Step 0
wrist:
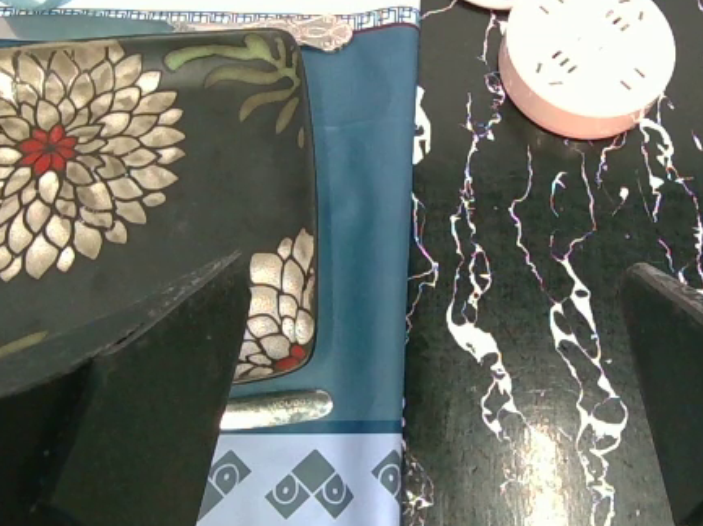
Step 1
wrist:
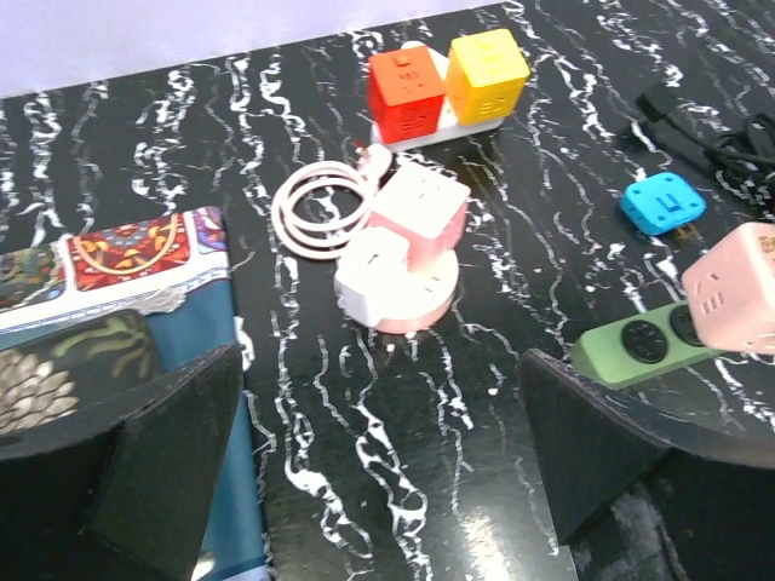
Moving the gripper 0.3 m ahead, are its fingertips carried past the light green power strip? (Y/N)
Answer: Y.
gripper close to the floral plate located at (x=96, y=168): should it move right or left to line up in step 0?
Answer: Left.
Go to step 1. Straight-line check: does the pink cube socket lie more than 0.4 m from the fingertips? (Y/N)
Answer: N.
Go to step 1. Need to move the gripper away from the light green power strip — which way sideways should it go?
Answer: Left.
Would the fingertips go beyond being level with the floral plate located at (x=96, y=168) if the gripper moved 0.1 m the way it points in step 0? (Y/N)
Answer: N.
